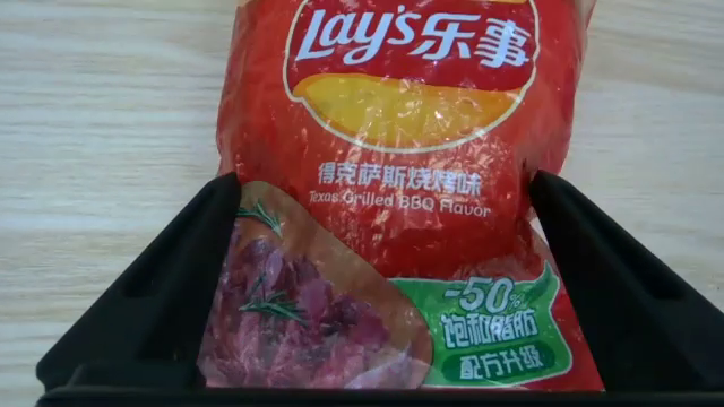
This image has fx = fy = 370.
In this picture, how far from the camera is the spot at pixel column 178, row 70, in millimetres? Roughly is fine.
183 millimetres or so.
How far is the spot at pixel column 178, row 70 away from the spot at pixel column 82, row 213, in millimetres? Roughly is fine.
Around 80 millimetres.
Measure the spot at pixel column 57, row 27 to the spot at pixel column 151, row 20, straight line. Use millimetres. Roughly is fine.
That's roughly 44 millimetres.
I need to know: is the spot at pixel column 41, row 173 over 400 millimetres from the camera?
No.
